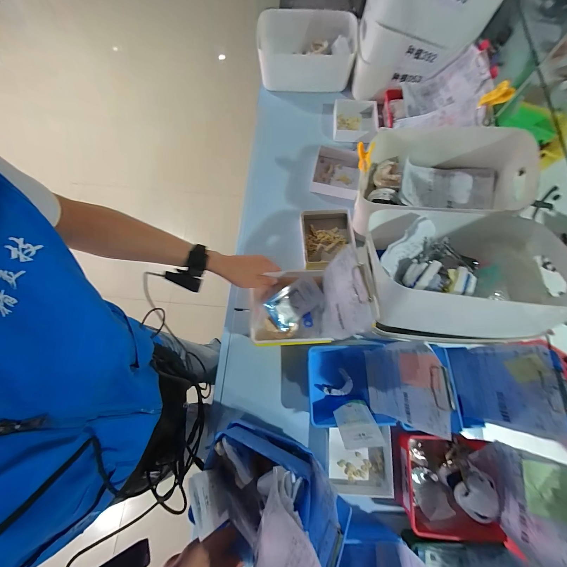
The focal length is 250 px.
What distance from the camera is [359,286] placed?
413 mm

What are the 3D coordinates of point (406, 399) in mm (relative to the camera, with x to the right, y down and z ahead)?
(222, 210, 451)

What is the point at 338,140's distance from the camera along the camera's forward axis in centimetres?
71.1

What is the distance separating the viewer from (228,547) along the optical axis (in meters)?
0.379

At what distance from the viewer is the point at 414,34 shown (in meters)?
0.538

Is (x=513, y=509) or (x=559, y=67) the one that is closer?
(x=513, y=509)

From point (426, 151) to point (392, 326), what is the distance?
398 mm

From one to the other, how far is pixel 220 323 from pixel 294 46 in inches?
46.50

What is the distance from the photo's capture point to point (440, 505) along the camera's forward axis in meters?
0.479

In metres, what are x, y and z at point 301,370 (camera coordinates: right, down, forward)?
(0.040, 0.196, 0.564)

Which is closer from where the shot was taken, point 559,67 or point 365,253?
point 365,253

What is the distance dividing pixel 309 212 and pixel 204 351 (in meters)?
0.576

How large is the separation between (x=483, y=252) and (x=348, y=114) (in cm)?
53.0

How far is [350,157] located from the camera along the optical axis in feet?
2.253

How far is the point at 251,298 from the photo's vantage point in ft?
1.822

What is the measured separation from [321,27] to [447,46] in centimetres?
31.4

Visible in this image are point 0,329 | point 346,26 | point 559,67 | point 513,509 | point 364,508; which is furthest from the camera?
point 559,67

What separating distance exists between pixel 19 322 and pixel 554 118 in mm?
1194

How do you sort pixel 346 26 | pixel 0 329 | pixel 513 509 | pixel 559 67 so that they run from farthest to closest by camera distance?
pixel 559 67, pixel 346 26, pixel 513 509, pixel 0 329

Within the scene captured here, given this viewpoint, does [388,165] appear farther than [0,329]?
Yes

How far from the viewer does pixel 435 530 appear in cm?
43.2

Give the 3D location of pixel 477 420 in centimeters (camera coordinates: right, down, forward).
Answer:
(37.7, 26.6, 48.5)

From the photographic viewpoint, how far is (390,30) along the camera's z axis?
0.545 meters
